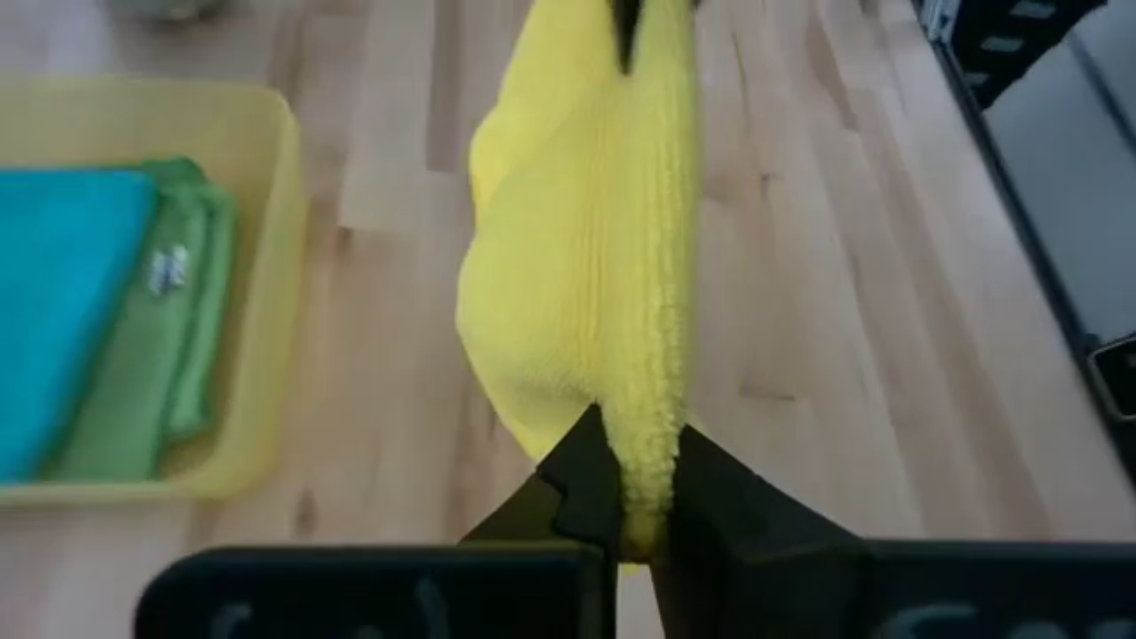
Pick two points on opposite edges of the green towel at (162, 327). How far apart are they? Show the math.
True span ≈ 15.1 cm
Edges: (117, 480), (207, 179)
Span in the image = sqrt((207 - 117)^2 + (480 - 179)^2) = 314 px
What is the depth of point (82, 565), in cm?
22.5
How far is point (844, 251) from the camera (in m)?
0.363
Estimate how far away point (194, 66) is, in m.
0.337
